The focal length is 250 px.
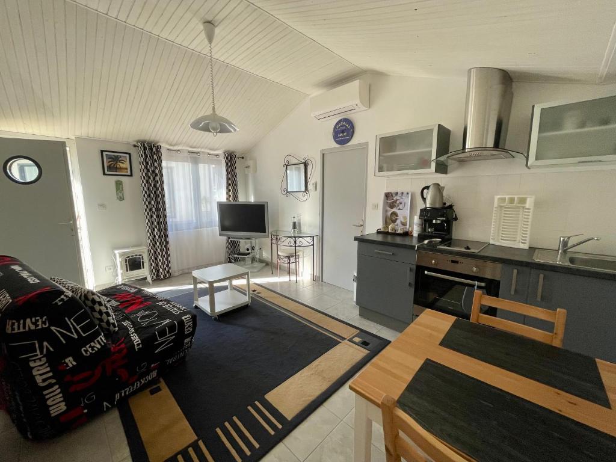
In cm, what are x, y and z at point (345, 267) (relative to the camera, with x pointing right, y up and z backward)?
(52, -51, -352)

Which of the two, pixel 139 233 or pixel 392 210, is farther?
pixel 139 233

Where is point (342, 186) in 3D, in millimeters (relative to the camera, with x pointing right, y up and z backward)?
(467, 597, -3416)

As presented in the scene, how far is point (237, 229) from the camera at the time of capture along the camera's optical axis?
4418mm

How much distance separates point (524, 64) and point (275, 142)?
330 centimetres

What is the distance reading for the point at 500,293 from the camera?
1.81 m

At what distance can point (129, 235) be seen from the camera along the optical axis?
3.86 m

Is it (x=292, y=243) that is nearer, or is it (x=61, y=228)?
(x=61, y=228)

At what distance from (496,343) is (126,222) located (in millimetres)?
4508

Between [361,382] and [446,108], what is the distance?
2600mm

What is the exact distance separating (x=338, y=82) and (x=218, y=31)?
1.53m

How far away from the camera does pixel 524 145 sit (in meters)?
2.07

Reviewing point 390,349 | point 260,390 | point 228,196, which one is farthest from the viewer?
point 228,196

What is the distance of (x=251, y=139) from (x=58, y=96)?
2.45m

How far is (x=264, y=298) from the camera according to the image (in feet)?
10.6

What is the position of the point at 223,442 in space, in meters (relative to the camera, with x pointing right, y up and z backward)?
(-0.47, -1.16, -1.39)

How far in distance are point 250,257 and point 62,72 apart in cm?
323

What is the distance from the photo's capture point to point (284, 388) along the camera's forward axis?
1.77m

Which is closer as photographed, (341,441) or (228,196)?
(341,441)

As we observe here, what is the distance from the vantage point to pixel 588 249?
189 cm

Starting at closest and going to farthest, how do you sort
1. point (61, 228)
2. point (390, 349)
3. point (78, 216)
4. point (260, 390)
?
1. point (390, 349)
2. point (260, 390)
3. point (61, 228)
4. point (78, 216)

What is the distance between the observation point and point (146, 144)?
3748 millimetres

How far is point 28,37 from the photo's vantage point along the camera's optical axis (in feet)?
6.67
